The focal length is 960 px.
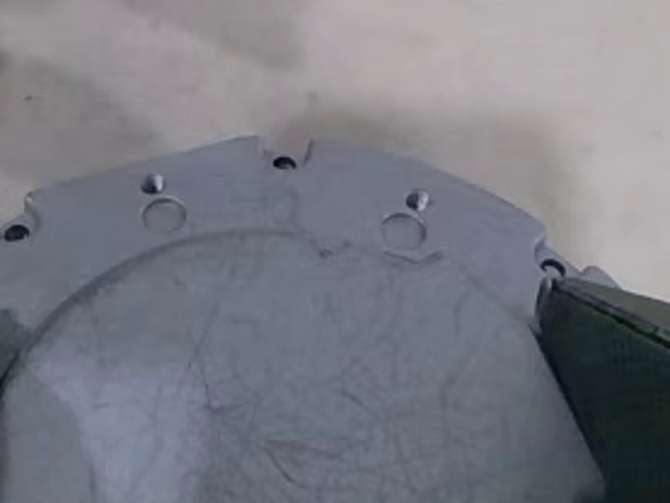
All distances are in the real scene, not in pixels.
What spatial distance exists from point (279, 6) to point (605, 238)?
0.214 feet

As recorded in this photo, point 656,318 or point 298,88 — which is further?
point 298,88

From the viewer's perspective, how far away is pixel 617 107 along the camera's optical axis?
0.164 m

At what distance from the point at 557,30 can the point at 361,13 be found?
34mm

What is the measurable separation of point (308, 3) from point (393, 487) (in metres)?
0.100

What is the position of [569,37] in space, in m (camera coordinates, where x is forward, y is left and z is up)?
(0.171, -0.039, 0.037)

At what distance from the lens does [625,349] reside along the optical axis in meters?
0.093

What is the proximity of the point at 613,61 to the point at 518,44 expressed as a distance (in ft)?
0.052

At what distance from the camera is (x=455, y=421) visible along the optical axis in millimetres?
96

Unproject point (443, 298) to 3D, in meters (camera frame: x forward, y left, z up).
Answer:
(0.105, -0.011, -0.005)

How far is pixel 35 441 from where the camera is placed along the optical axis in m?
0.088

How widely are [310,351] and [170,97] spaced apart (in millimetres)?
67

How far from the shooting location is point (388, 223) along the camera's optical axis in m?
0.114

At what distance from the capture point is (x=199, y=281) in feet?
0.333

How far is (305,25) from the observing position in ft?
0.537

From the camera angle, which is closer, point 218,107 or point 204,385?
point 204,385

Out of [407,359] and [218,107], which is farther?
[218,107]

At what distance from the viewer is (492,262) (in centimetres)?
11.4

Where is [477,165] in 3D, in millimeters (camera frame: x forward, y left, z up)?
(153, -21, 13)

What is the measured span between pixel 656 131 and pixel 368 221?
0.070 m

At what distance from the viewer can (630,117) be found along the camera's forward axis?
6.43 inches
